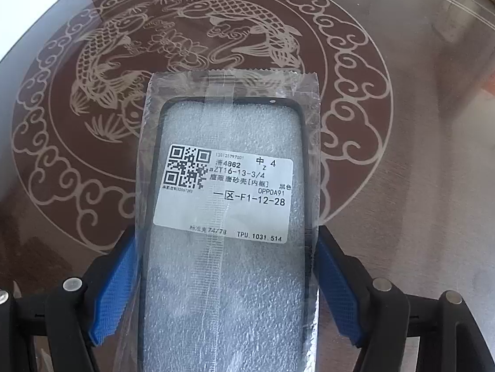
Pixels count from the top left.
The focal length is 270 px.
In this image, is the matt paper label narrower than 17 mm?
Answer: No.
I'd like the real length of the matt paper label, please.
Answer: About 52 mm.
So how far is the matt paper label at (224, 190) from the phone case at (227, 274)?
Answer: About 32 mm.
